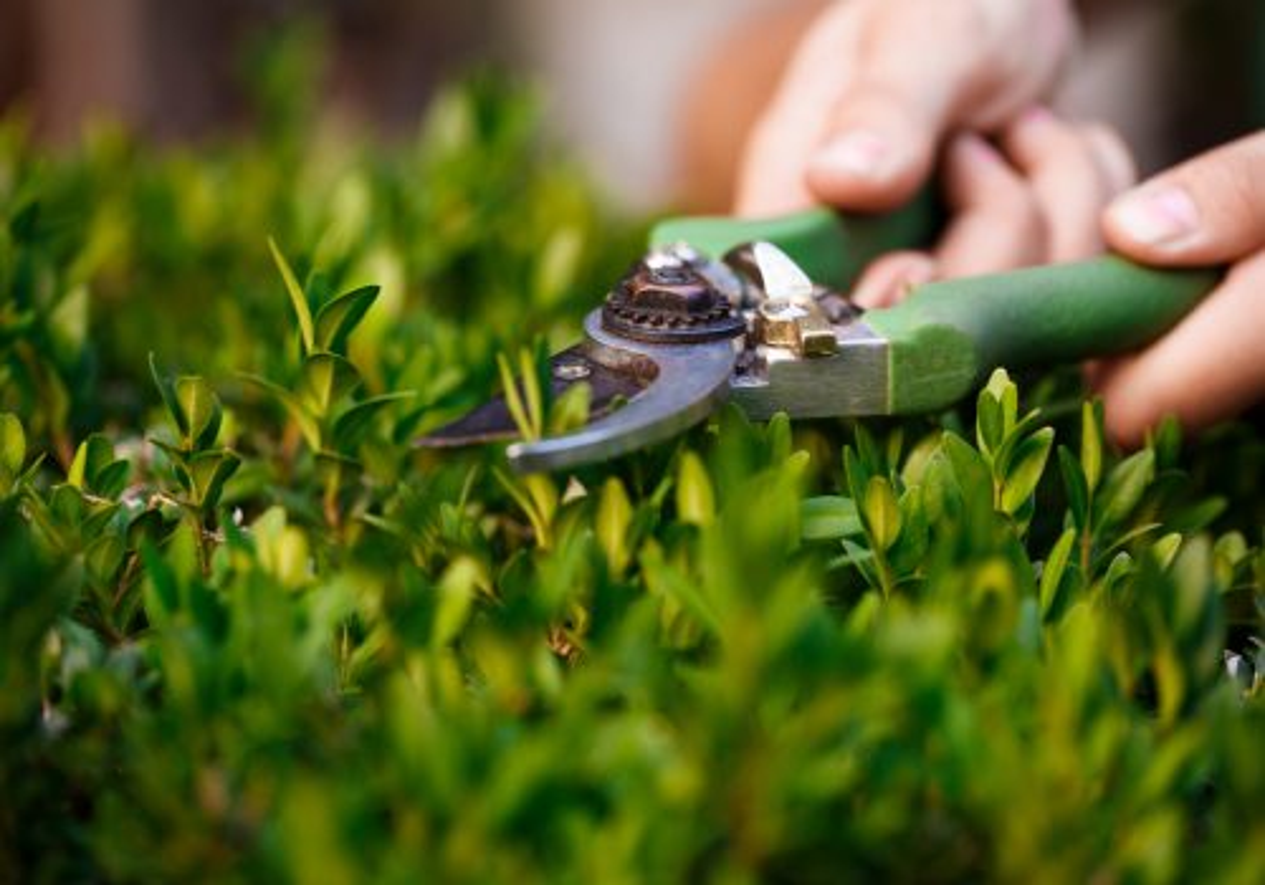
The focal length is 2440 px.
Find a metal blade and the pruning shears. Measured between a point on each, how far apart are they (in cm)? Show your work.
Metal blade: at (562, 380), depth ≈ 52.9 cm
Pruning shears: at (815, 337), depth ≈ 53.8 cm
Gap across the image ≈ 5.6 cm
Depth gap = 53.8 - 52.9 = 0.9 cm
Straight-line distance = sqrt(gap across the image^2 + depth gap^2) = sqrt(5.6^2 + 0.9^2) = 5.7 cm
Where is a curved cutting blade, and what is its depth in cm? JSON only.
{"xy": [648, 408], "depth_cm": 49.4}
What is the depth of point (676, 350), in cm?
53.2
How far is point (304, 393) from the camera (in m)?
0.516
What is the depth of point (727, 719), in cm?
40.2
